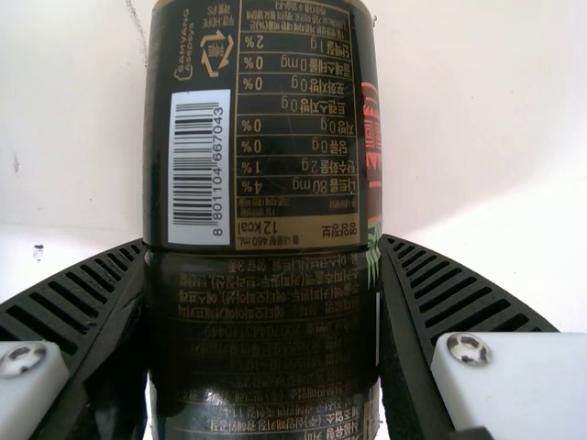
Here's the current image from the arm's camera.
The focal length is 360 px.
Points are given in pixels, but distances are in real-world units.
Straight-line distance, pixel (157, 305) to pixel (434, 40): 130 millimeters.
Pixel (99, 137) lies at roughly 128 millimeters from the camera.
The image puts pixel (157, 305) at a depth of 86 millimeters.
Along the camera's viewing axis, pixel (38, 24) is 120 millimeters out.
From where the picture was taken, pixel (434, 40) is about 132 millimeters away.
The distance separating pixel (38, 24) and pixel (412, 102) is roughly 134 millimeters.
Pixel (412, 102) has a depth from the camera of 135 millimeters.
